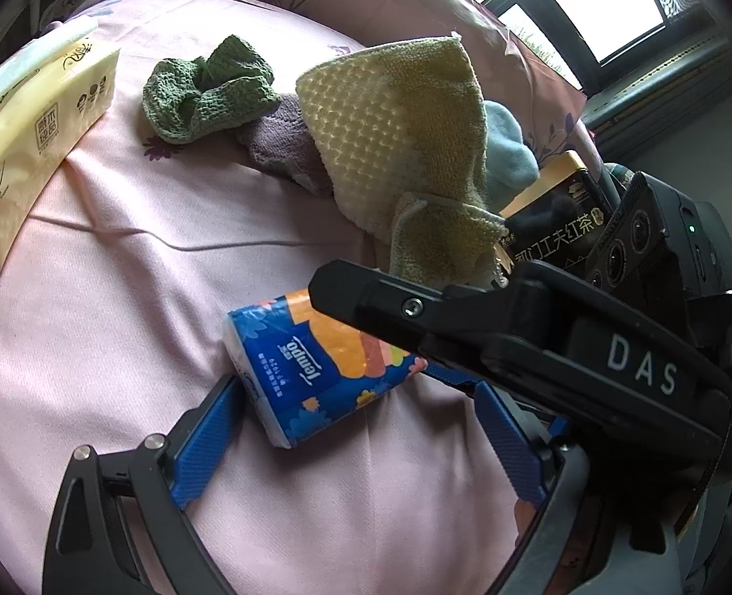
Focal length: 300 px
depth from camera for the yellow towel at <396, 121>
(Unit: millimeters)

130 millimeters

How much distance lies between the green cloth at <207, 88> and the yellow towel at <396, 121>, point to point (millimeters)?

114 millimeters

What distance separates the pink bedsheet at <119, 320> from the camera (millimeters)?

82 millimeters

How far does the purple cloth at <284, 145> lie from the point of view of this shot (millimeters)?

155 millimeters

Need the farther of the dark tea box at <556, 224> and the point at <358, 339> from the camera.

The dark tea box at <556, 224>

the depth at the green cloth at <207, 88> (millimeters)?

124 millimeters

